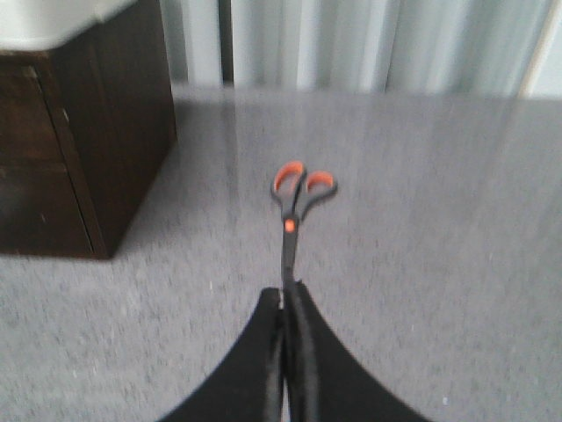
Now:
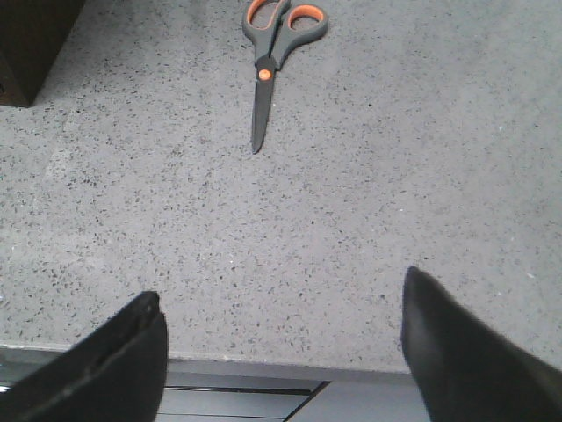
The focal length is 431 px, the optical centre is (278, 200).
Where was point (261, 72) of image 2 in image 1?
[286, 224]
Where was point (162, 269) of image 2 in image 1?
hidden
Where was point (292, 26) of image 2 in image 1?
[309, 189]
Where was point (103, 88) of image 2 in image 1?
[165, 243]
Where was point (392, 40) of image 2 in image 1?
[390, 193]
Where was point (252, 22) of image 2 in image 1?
[278, 189]
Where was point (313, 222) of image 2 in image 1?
hidden
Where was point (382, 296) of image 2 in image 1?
hidden
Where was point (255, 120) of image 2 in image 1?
[283, 261]
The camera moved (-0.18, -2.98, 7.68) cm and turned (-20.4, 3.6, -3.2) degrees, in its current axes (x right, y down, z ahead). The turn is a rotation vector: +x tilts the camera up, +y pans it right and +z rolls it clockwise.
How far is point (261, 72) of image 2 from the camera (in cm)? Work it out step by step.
Same point in image 1: (286, 224)
Lens distortion: small
Corrected for the turn = (286, 224) rotated by (20.4, -3.6, 3.2) degrees = (261, 66)
Disparity in y = 66 - 72 = -6 px, too small to triangulate
Depth by eye ≈ 36.8 cm
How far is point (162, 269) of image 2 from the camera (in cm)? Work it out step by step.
Same point in image 1: hidden, so can't triangulate
Depth by eye ≈ 27.2 cm
